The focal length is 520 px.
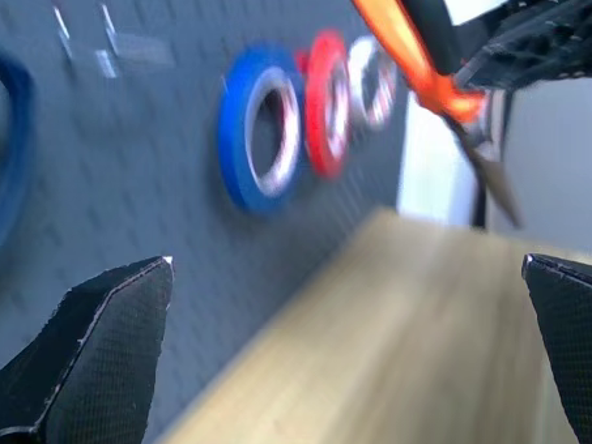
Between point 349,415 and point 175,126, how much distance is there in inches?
9.48

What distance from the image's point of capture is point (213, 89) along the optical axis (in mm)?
312

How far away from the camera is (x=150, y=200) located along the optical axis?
28.3cm

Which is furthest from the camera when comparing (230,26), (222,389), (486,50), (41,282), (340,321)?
(340,321)

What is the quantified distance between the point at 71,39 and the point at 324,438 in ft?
0.959

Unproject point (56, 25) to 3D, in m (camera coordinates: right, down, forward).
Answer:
(-0.097, -0.080, 0.210)

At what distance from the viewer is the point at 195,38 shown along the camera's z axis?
11.34 inches

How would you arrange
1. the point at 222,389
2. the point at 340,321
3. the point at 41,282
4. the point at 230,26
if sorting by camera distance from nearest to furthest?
the point at 41,282 → the point at 230,26 → the point at 222,389 → the point at 340,321

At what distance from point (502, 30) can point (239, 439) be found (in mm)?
300

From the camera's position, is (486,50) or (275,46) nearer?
(486,50)

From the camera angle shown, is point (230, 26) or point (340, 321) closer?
point (230, 26)

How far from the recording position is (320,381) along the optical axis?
407 mm

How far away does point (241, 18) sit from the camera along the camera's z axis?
32.4 centimetres

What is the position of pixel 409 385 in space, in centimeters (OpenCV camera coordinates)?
(9.0, 13.1, 40.8)

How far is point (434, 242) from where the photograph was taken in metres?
0.618

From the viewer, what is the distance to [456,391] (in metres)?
0.403

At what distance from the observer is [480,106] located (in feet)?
0.664

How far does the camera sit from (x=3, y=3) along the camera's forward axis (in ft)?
0.618

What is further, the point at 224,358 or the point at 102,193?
the point at 224,358

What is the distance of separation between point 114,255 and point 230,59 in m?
0.141

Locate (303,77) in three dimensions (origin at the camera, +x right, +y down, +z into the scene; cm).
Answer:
(0.6, -10.8, 38.7)

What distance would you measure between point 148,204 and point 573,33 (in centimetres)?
21.5

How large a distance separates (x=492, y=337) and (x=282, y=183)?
0.811ft
